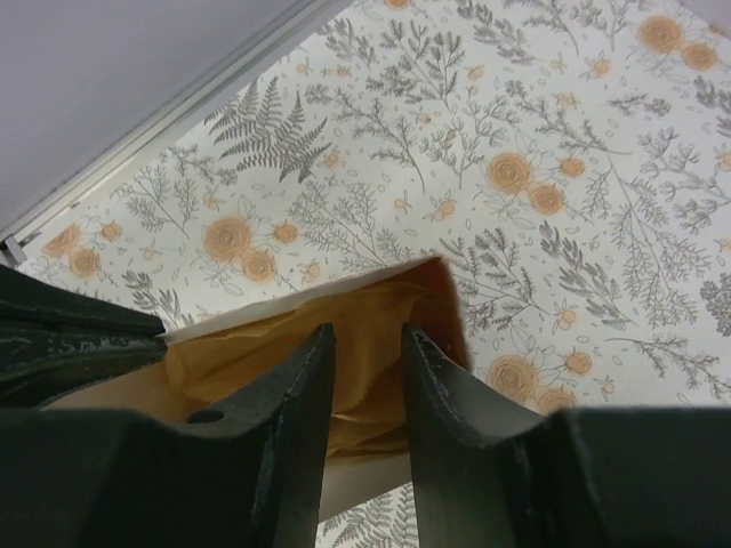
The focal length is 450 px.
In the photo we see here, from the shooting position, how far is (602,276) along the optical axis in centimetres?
37.7

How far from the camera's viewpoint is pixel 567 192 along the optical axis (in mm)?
395

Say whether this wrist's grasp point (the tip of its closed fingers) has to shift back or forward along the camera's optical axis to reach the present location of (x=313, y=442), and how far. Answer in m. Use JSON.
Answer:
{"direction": "back", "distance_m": 0.051}

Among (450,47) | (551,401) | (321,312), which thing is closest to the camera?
(321,312)

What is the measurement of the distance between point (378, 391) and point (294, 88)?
1.245 feet

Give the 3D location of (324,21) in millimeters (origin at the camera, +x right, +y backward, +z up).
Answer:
(-47, -462, 268)

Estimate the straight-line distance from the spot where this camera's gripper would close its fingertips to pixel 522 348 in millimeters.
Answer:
258

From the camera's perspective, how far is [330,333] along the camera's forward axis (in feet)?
0.445

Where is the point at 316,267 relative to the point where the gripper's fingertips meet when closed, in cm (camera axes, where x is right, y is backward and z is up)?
(-4.6, -25.2, 2.9)

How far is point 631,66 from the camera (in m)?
0.416

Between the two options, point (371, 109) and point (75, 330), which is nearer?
point (75, 330)

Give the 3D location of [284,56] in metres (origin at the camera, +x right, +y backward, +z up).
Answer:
(-0.087, -0.453, 0.227)

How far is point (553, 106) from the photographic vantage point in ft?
1.358

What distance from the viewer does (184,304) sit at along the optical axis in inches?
15.97

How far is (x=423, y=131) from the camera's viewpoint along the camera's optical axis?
1.380ft

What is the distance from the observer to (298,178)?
422 millimetres

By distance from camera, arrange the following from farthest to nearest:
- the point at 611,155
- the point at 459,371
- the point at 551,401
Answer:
the point at 611,155, the point at 551,401, the point at 459,371

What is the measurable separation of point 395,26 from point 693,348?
1.316ft

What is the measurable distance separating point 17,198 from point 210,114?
0.736 feet

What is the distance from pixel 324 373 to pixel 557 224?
33.0 cm

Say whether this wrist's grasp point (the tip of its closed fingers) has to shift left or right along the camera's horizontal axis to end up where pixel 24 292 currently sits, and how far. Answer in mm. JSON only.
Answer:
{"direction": "left", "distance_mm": 76}

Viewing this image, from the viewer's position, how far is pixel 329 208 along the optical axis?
412mm

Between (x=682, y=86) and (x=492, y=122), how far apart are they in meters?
0.176

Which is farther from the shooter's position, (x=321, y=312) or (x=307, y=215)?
(x=307, y=215)

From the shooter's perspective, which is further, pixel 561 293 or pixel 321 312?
pixel 561 293

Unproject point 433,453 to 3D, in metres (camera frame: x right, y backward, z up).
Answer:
(0.011, -0.075, -0.029)

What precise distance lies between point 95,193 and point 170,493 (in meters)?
0.491
